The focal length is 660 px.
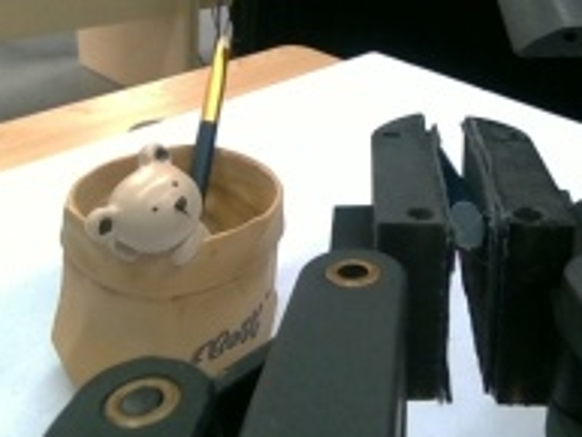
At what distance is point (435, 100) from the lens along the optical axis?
539 mm

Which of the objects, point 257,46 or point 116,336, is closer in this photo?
point 116,336

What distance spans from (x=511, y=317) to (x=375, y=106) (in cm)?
45.1

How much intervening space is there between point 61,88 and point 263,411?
7.483 ft

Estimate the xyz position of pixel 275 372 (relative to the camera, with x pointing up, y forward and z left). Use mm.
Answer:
(-14, 61, 1)

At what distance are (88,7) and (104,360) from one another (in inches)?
64.62

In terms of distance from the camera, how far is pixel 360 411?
56 millimetres

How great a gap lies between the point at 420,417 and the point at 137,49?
200.6cm

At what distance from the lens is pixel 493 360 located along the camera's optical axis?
89 millimetres

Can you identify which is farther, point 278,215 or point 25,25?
point 25,25

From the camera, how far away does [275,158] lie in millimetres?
437

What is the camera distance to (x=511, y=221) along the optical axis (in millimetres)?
78

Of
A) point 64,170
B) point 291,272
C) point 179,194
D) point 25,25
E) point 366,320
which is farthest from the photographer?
point 25,25

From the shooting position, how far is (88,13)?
5.615ft

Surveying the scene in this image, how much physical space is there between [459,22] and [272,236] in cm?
112.3

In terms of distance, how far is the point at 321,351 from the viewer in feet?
0.21

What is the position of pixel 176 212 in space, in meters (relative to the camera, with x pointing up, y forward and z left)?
(0.002, 0.201, 0.033)

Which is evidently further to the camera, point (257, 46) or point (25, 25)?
point (25, 25)

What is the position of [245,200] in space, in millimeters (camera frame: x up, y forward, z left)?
(8, 274, 18)

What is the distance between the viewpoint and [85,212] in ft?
0.80

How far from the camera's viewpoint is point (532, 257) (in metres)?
0.08

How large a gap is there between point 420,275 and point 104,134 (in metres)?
0.44

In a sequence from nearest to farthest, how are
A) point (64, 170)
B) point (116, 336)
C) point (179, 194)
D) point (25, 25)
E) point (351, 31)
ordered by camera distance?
point (179, 194), point (116, 336), point (64, 170), point (351, 31), point (25, 25)
